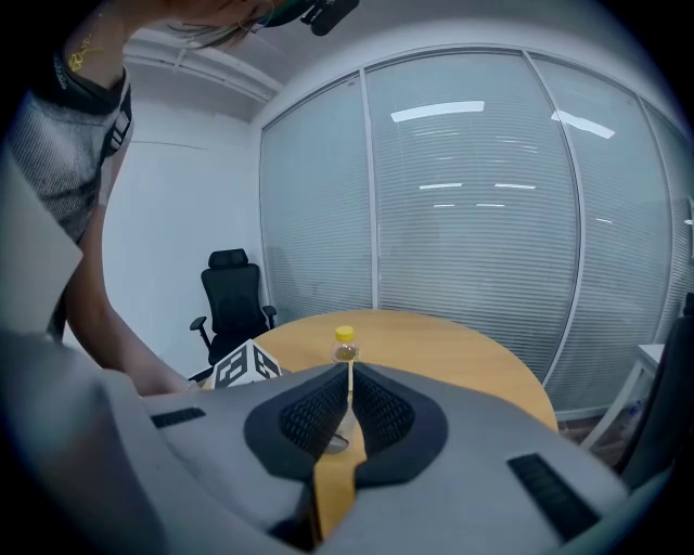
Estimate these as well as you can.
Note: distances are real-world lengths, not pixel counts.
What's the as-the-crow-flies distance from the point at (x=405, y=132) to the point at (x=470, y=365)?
1.10 m
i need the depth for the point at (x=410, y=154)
Approximately 0.70 m.
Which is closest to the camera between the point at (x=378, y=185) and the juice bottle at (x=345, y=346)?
The juice bottle at (x=345, y=346) is closest.
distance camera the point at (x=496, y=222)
It's about 0.57 m away.
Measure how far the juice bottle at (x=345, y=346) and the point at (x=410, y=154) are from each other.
The distance is about 0.94 m.
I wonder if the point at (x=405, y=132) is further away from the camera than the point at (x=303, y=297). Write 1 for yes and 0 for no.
0
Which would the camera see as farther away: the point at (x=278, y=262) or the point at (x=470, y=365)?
The more distant is the point at (x=278, y=262).
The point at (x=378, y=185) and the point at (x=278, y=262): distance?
Around 1.04 m, point to point.
